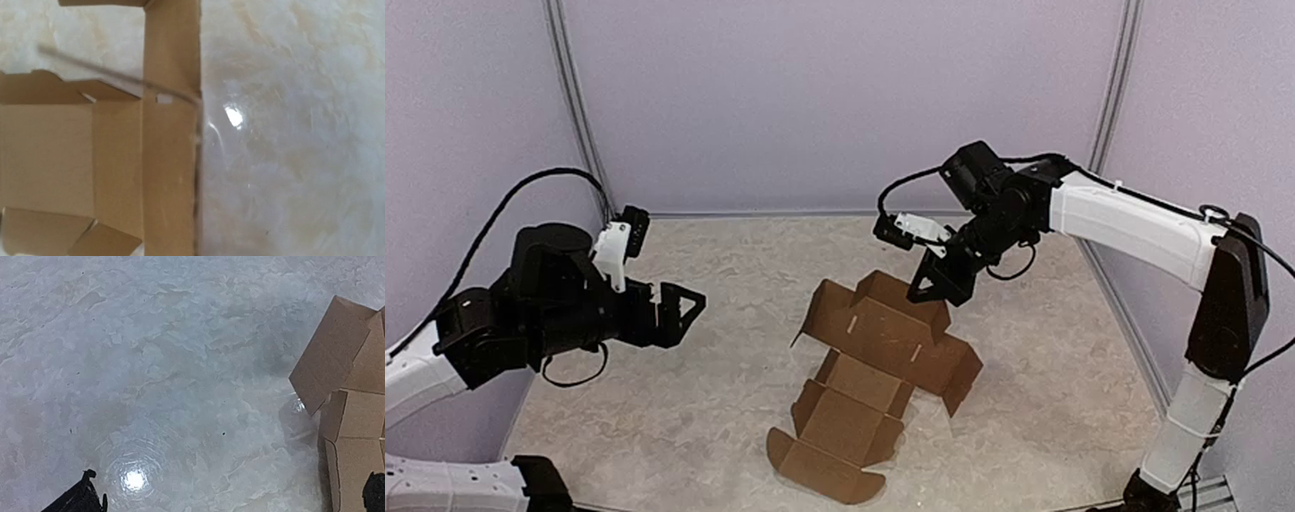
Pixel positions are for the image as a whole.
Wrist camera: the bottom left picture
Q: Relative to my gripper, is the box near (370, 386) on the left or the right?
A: Right, no doubt.
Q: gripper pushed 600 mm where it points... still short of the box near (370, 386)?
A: no
